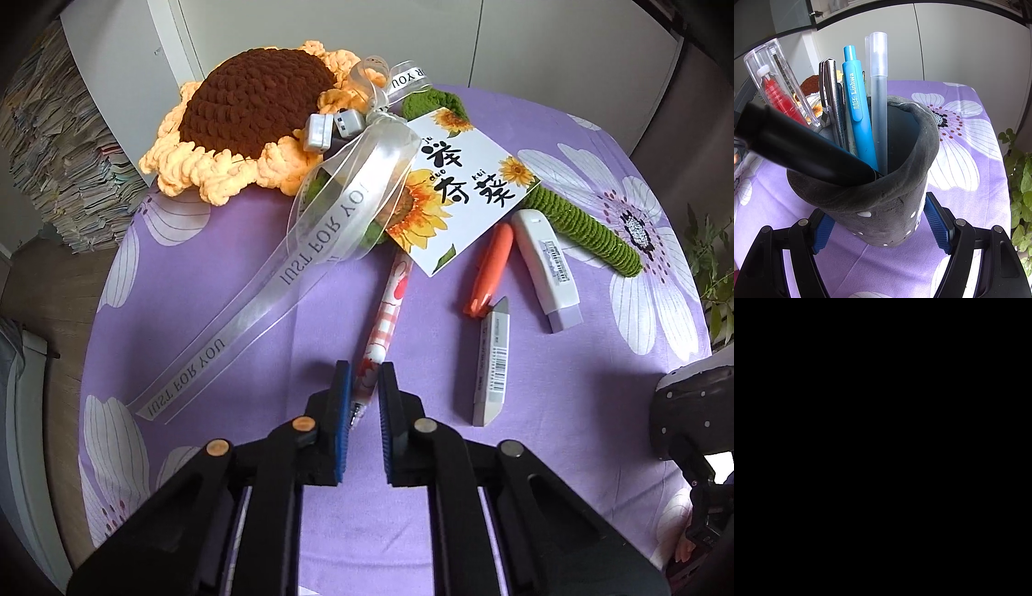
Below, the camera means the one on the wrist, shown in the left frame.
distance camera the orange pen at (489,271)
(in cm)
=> 14.0 cm
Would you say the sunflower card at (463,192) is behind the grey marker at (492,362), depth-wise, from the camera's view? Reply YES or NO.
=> YES
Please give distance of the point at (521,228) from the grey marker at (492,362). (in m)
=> 0.084 m
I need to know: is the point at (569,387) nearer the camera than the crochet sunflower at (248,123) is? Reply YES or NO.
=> YES
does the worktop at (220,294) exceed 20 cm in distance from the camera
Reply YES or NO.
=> NO
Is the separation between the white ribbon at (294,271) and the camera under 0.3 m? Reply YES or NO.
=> YES
